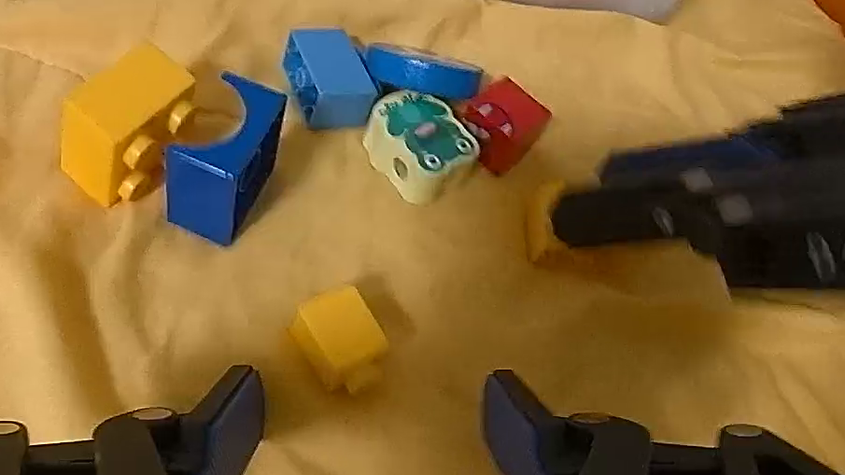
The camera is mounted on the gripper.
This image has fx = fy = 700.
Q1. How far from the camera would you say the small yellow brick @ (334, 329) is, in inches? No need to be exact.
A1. about 6 in

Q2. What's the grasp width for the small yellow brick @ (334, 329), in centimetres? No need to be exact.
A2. about 2 cm

